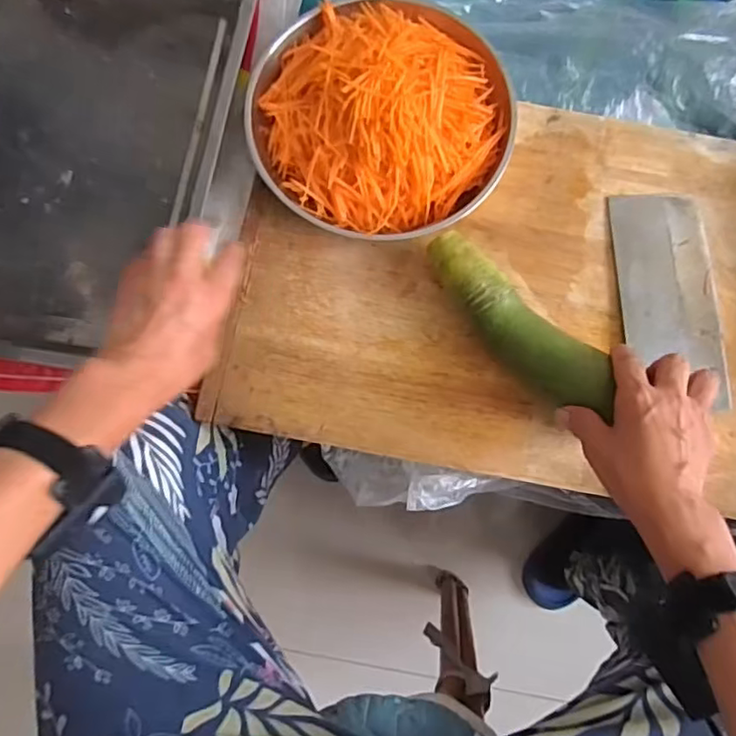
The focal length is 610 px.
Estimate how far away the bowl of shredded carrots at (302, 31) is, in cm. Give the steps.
Endpoints: (242, 119), (516, 119)
Physical size ≈ 25.5 cm
Apparent size = 516 - 242 = 274 px
Depth = focal length · physical size / apparent size = 610 · 25.5 / 274 = 56.8 cm
